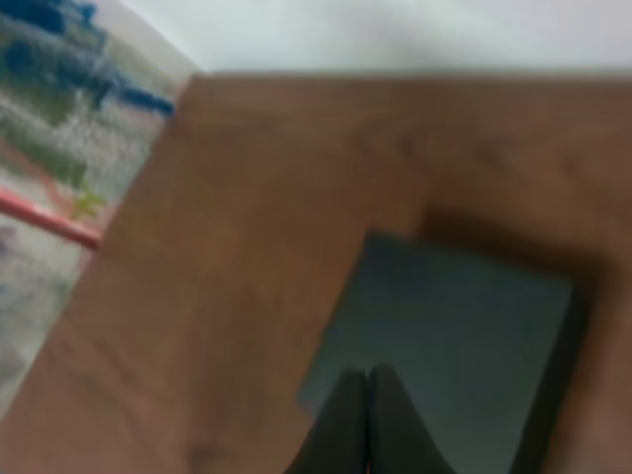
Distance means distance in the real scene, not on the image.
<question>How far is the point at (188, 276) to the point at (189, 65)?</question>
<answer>20.3in</answer>
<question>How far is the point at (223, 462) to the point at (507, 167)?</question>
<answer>18.7in</answer>
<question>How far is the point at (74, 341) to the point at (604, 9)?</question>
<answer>37.0in</answer>
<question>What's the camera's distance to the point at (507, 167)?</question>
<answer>19.8in</answer>
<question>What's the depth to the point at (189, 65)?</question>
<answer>41.2in</answer>
